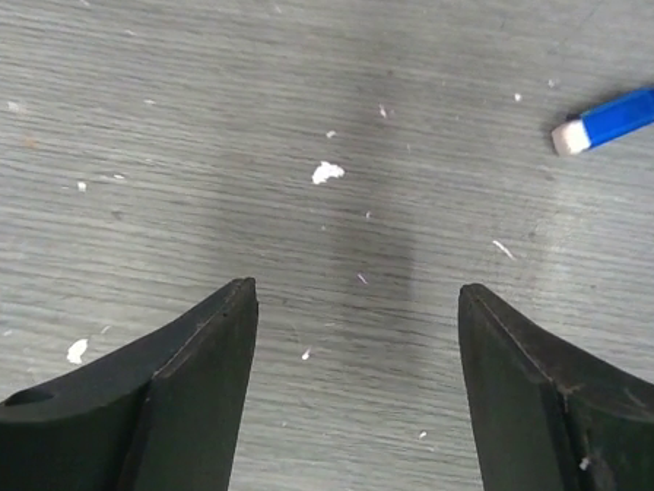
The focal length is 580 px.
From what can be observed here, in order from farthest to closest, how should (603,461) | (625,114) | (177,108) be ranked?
(177,108) → (625,114) → (603,461)

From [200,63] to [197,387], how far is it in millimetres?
124

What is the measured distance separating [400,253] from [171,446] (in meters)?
0.118

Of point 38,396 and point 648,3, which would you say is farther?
point 648,3

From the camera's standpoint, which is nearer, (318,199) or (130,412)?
(130,412)

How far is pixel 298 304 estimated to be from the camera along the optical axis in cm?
19.8

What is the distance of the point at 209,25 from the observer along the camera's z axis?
0.617ft

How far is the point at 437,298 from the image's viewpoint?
0.194 meters

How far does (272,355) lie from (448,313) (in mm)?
62

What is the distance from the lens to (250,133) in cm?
19.1

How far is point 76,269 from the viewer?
20.2cm

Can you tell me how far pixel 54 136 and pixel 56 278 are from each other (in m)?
0.048

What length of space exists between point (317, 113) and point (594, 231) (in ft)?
0.331

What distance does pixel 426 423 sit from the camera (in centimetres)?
19.9

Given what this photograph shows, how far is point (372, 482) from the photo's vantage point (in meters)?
0.204

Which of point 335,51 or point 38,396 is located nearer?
point 38,396

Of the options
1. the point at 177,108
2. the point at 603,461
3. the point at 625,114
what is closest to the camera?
the point at 603,461

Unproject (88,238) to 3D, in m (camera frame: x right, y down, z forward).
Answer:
(-0.081, -0.002, 0.200)

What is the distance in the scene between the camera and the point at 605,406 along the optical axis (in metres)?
0.066

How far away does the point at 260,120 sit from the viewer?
0.625 ft

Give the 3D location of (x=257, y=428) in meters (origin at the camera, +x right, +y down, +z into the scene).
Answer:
(-0.024, 0.064, 0.204)

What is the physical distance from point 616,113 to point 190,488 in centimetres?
15.5

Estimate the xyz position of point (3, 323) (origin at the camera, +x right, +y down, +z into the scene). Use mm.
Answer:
(-112, 27, 206)
